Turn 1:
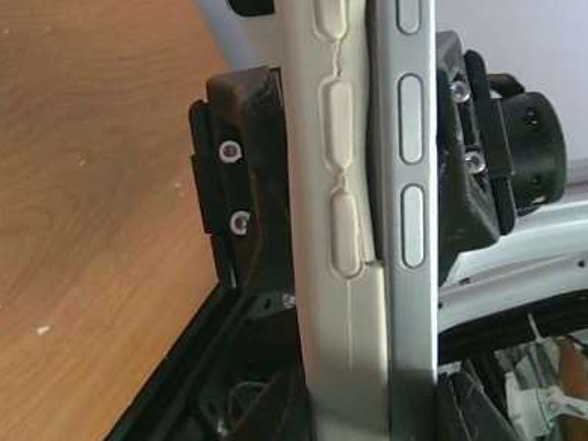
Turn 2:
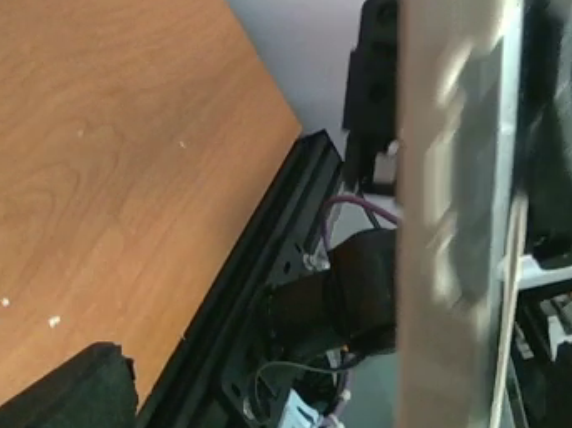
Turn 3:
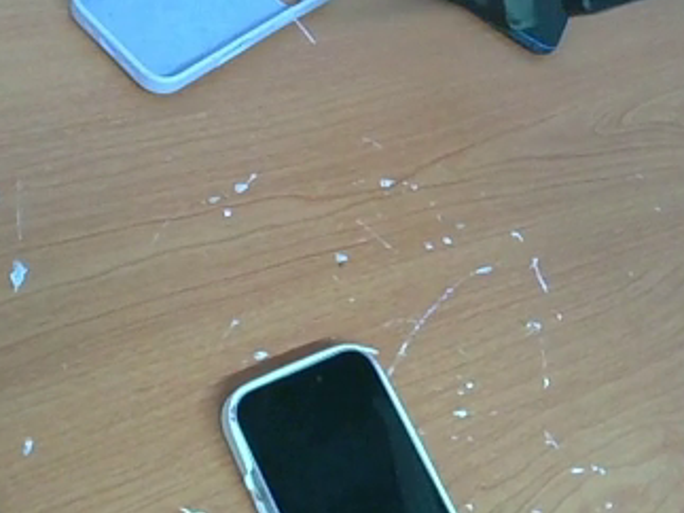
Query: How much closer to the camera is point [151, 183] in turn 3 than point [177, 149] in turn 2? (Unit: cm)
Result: 15.1
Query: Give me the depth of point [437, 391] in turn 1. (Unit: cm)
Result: 8.5
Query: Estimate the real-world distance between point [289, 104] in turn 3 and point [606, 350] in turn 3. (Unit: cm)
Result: 21.2
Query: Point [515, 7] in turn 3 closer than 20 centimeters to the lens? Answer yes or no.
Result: No
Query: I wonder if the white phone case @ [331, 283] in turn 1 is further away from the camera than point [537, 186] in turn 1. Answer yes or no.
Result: No
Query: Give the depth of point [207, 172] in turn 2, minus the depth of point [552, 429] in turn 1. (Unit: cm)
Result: -82.1
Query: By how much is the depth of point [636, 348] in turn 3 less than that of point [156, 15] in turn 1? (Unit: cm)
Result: 15.7
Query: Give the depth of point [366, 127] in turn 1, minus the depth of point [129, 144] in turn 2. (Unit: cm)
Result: -40.8
